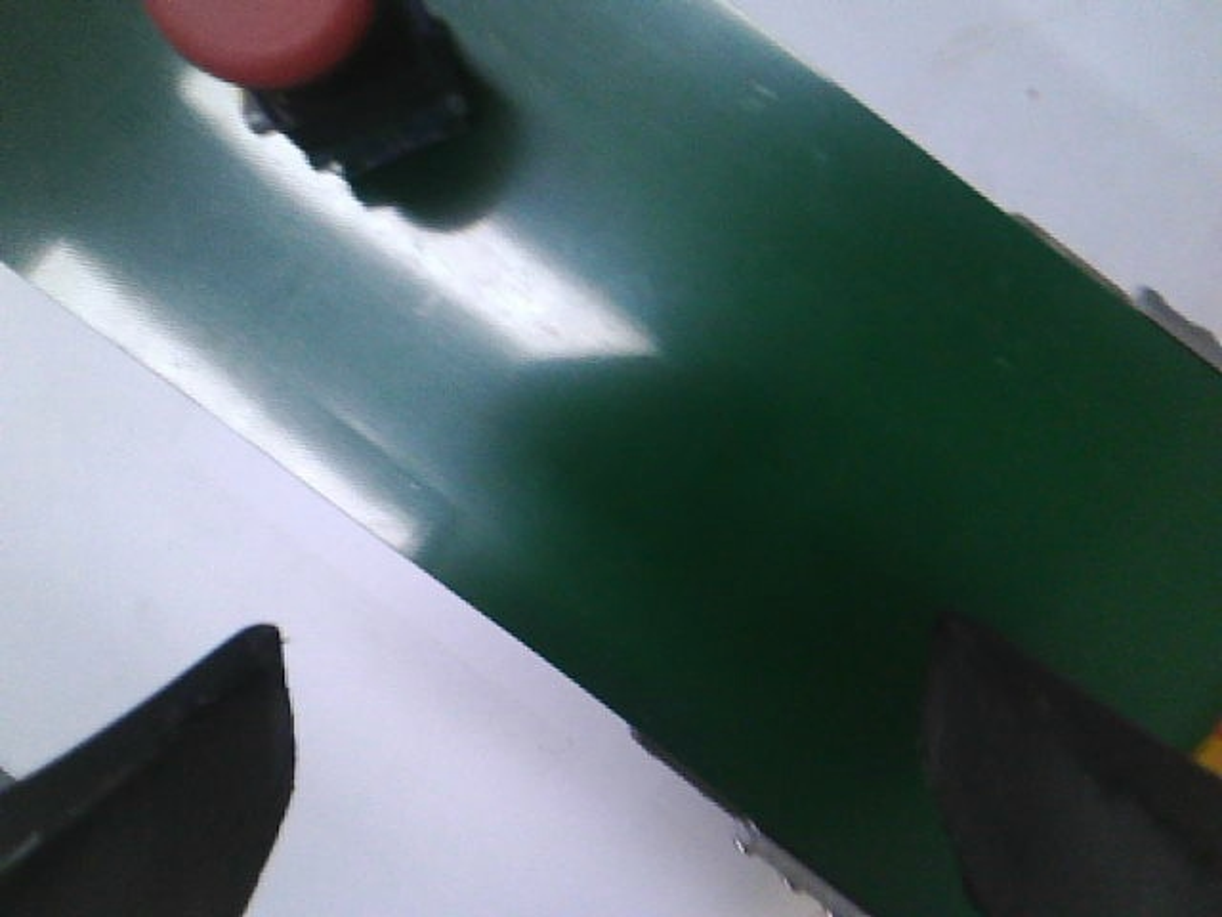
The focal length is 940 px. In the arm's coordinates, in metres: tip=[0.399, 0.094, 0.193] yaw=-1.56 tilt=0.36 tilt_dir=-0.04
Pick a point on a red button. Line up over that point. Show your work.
Red button: pixel (252, 42)
Spot straight below the gripper: (617, 571)
Offset right in the image ≈ -0.057 m
Offset up in the image ≈ 0.097 m
Image right, in the arm's axes = (cos(yaw), sin(yaw)) = (cos(-1.56), sin(-1.56)) = (0.011, -1.000)
Image up, in the arm's axes = (-sin(yaw), cos(yaw)) = (1.000, 0.011)
Move = offset right · image right + offset up · image up = -0.057 · (0.011, -1.000) + 0.097 · (1.000, 0.011) = (0.096, 0.058) m
New position = tip + move = (0.399, 0.094) + (0.096, 0.058) = (0.495, 0.152) m
Length of the move = √(0.096² + 0.058²) = 0.112 m
Lined up before moving (within 0.02 m)? 0.112 ≥ 0.02, so no
